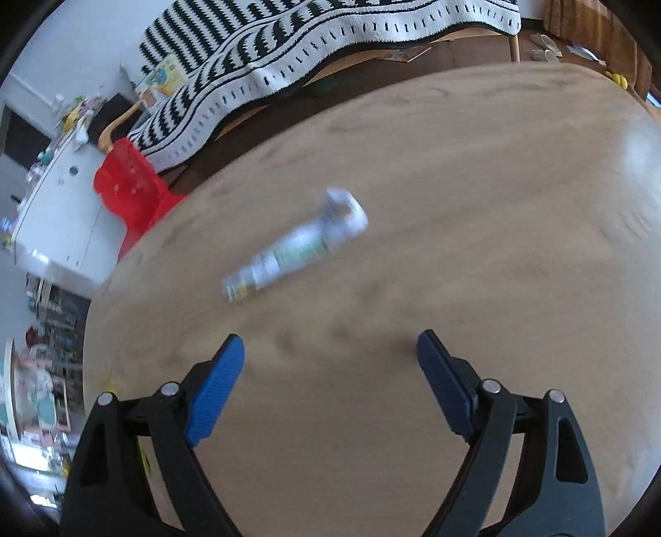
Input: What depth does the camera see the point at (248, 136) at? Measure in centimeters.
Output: 103.2 centimeters.
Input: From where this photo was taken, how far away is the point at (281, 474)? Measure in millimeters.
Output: 126 millimeters.
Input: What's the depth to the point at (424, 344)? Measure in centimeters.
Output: 10.8 centimeters.
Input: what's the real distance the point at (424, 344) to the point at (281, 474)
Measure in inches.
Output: 5.0 inches.
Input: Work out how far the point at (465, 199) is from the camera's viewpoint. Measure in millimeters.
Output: 137 millimeters.
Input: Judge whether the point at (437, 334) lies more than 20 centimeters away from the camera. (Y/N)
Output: N.
